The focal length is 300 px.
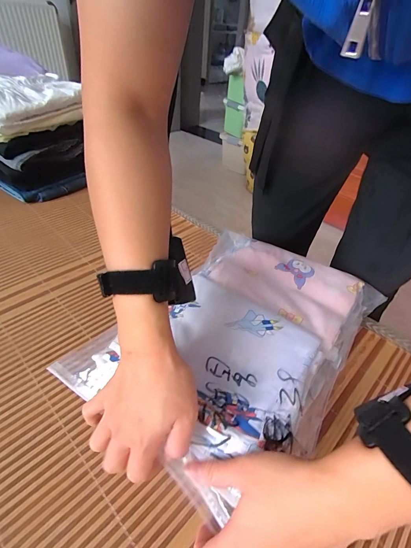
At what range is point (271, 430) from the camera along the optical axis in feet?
0.88

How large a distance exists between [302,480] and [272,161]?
0.40m

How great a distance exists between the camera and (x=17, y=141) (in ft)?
2.02

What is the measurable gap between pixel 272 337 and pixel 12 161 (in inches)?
25.22

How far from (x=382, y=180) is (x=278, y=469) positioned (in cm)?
38.1

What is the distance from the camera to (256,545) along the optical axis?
20.5cm

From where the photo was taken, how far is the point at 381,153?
1.308ft

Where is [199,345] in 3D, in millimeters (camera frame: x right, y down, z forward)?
(-7, 77, 318)

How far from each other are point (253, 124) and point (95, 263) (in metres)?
1.37

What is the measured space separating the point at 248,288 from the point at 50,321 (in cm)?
28.0

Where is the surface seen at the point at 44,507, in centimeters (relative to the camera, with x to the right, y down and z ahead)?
(-14.4, 21.0, 26.6)

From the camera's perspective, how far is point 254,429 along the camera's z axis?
268 mm

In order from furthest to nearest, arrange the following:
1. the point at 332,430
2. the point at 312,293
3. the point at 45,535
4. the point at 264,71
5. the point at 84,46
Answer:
1. the point at 264,71
2. the point at 312,293
3. the point at 332,430
4. the point at 45,535
5. the point at 84,46

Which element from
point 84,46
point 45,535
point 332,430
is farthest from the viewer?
point 332,430

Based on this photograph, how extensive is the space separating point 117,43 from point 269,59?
4.712 ft

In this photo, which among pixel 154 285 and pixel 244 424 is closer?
pixel 154 285

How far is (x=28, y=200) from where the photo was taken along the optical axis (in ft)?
2.19

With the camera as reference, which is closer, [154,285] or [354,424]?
[154,285]

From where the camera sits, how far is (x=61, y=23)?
5.258 ft

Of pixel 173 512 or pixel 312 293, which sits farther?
pixel 312 293

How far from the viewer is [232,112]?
1786 mm

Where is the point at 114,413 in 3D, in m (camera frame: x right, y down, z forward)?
(-0.078, 0.120, 0.255)

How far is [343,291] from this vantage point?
400mm
